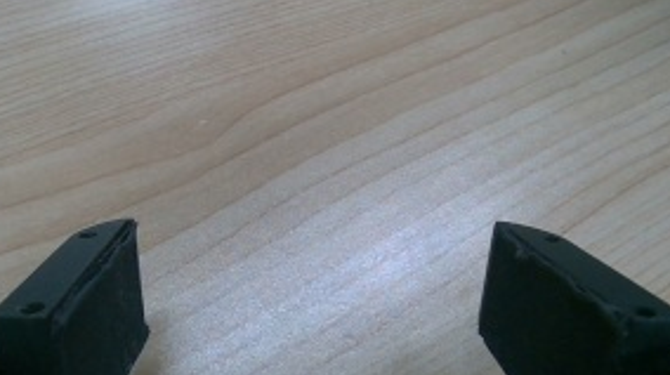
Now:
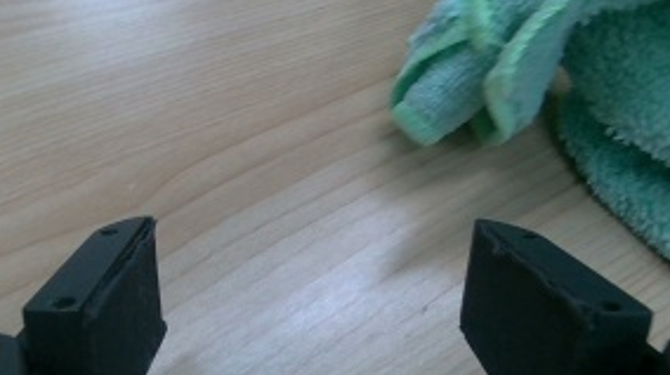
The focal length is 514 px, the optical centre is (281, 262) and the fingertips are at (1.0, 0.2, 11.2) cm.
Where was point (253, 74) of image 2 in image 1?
[328, 9]
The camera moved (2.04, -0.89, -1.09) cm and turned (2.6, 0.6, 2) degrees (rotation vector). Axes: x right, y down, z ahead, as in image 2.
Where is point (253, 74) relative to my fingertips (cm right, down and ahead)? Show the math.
In image 1: (328, 9)
Lens distortion: small
Without the rotation = (328, 9) rotated by (-2.6, -0.6, -2) degrees = (313, 36)
Parallax in x = 313 − 253 = 60 px
Pixels from centre = 313 − 281 = 32 px
Depth = (focal length × move right − pixels from centre × move ahead) ÷ parallax = (514 × 2.04 − 32 × (-1.09)) ÷ 60 = (1048.56 − (-34.88)) ÷ 60 = 1083.44 ÷ 60 = 18.1 cm
Right of the camera = (x − centre x) × depth ÷ focal length = (253 − 281) × 18.1 ÷ 514 = -1.0 cm
Down from the camera = (y − centre y) × depth ÷ focal length = (74 − 262) × 18.1 ÷ 514 = -6.6 cm
From the fingertips = (right, down, depth) − fingertips = (-1.0, -6.6, 18.1) − (1.0, 0.2, 11.2) = (-2.0, -6.8, 6.9) cm
Between the fingers? no
